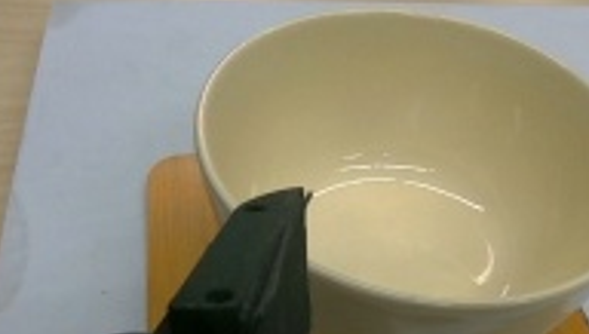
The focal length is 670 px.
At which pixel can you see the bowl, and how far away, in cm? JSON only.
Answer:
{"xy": [418, 176], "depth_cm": 23.6}

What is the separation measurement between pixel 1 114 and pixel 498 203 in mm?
217

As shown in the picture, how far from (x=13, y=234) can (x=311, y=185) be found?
9.9 centimetres

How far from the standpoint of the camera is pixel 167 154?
267mm

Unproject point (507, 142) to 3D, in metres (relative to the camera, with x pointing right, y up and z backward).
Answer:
(0.073, 0.008, -0.220)

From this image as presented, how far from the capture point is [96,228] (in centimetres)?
23.8

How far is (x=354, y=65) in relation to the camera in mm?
223

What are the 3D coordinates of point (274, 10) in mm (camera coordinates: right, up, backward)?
(-9, 81, -355)

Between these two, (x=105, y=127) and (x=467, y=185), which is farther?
(x=105, y=127)

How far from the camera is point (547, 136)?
208 mm

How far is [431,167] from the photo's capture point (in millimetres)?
236

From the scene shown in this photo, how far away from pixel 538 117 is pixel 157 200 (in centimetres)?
13.4

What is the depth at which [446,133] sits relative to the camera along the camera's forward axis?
0.760ft

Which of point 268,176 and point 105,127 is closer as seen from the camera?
point 268,176

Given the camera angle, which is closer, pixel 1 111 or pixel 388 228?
pixel 388 228

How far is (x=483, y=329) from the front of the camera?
14.1 centimetres

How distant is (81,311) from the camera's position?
21.2 cm

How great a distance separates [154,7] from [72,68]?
63mm
